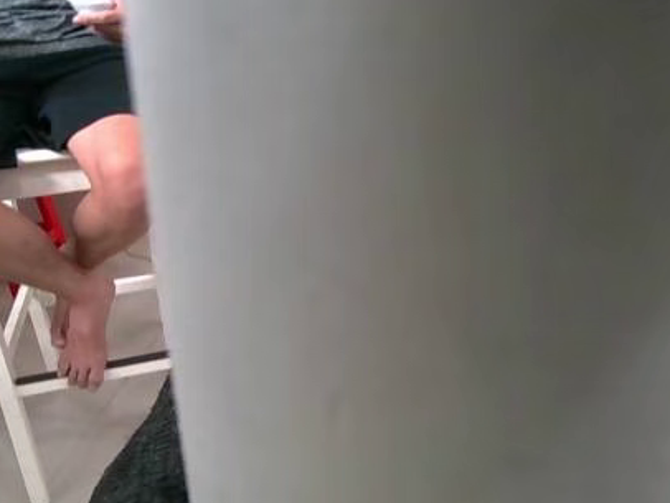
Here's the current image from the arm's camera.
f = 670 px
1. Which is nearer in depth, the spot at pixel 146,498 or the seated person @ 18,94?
the spot at pixel 146,498
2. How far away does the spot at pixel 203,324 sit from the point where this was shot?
approximately 5.8 centimeters
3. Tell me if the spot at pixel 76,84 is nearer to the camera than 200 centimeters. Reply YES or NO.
YES
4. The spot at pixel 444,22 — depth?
approximately 4.4 centimeters
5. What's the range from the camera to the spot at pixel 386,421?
approximately 5.4 centimeters
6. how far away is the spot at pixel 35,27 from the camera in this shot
approximately 96.5 centimeters
